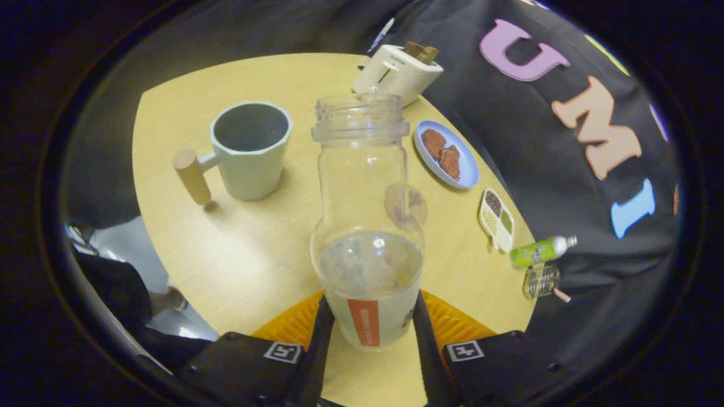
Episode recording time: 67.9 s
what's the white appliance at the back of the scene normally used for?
It's used for toasting slices of bread.
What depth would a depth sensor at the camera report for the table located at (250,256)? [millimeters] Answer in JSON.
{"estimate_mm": 220}
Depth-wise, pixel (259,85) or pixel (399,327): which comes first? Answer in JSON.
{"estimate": "pixel (399,327)"}
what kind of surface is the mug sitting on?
It's on a light wood-toned table.
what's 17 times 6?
17 times 6 is 102.
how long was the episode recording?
67.9 s
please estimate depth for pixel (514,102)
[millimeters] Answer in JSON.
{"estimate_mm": 504}
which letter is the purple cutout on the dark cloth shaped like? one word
U
